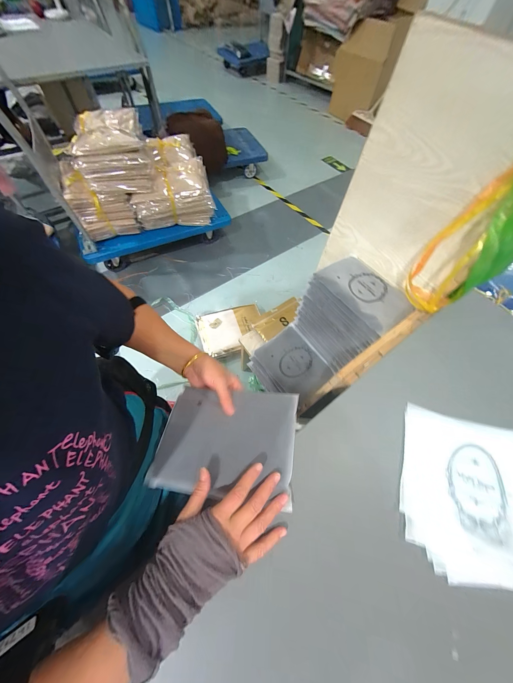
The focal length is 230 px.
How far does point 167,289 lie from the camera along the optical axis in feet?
4.378

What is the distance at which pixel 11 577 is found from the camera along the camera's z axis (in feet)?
0.647

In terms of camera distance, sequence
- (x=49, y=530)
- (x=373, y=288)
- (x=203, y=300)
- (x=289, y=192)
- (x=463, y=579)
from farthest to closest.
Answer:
(x=289, y=192)
(x=203, y=300)
(x=373, y=288)
(x=463, y=579)
(x=49, y=530)

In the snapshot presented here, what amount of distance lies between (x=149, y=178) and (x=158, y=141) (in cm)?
34.1

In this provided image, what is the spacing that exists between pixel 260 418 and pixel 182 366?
0.168 m

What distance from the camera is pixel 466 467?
365 mm

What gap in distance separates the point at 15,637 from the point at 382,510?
1.659ft

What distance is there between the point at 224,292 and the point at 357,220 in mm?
911

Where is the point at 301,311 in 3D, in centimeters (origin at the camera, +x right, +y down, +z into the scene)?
(13.7, -9.1, 69.9)

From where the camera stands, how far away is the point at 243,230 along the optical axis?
156.8 centimetres

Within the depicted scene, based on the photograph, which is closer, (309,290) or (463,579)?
(463,579)

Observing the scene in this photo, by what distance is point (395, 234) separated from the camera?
0.532 m

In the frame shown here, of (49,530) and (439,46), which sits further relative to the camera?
(439,46)

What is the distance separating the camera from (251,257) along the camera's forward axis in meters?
1.503

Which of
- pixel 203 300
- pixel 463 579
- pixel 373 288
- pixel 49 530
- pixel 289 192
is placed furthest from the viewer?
pixel 289 192

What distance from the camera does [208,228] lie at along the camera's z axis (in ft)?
4.359

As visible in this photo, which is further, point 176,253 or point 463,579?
point 176,253

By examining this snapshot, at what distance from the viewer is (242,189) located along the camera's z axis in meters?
1.836

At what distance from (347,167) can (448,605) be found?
2.653 metres

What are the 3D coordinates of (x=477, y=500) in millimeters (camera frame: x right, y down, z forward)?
(334, 241, 345)

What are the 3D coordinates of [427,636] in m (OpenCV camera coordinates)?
(0.220, 0.381, 0.294)

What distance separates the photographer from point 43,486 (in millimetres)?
174

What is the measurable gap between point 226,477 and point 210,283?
3.938 feet
